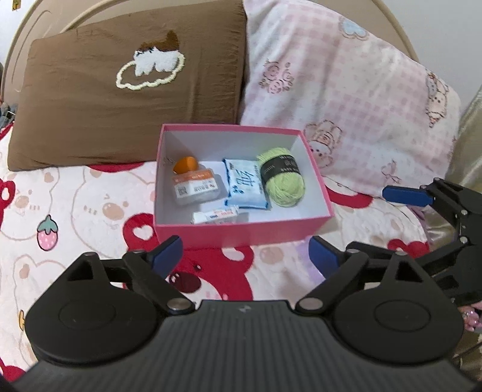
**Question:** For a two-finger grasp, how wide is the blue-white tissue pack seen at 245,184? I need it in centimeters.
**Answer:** About 7.0 cm.

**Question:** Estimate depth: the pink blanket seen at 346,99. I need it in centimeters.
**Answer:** About 42.5 cm.

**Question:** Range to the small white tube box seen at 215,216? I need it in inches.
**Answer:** About 15.0 in.

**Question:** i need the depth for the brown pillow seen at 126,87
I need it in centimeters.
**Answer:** About 38.0 cm.

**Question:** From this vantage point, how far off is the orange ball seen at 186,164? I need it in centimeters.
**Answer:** About 43.9 cm.

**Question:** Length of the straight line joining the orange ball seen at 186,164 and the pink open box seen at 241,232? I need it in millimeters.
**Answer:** About 188 mm.

